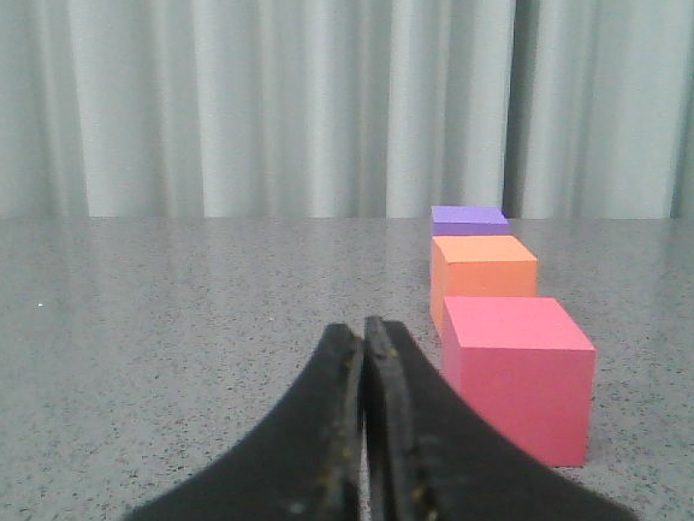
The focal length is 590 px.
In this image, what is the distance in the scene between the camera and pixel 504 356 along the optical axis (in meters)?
0.264

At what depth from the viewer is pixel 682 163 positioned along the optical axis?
752 millimetres

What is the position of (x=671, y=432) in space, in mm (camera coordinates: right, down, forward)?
(165, 87, 304)

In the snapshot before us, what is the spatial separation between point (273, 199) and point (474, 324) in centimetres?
51.1

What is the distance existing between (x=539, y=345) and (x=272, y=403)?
150mm

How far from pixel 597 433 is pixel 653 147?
1.734 feet

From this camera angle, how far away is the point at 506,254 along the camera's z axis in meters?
0.387

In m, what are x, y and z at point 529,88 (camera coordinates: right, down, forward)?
(0.221, -0.208, 0.700)

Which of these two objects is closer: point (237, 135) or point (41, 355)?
point (41, 355)

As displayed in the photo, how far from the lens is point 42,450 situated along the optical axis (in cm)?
29.7

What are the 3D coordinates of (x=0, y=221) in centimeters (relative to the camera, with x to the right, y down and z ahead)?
(-41.8, -4.7, 72.8)

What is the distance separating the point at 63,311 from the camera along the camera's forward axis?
0.465 m

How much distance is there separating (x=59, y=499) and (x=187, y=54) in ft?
1.837

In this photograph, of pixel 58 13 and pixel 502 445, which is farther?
pixel 58 13

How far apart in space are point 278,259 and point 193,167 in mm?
236

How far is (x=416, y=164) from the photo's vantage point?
72.5cm

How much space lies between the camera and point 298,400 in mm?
90

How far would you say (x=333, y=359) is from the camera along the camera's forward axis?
0.103 meters

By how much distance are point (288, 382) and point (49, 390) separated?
0.136 meters

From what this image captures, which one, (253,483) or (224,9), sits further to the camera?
(224,9)

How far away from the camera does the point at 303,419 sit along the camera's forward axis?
0.083m

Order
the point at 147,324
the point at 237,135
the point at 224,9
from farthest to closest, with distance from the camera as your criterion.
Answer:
1. the point at 237,135
2. the point at 224,9
3. the point at 147,324

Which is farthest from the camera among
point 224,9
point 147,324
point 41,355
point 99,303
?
point 224,9
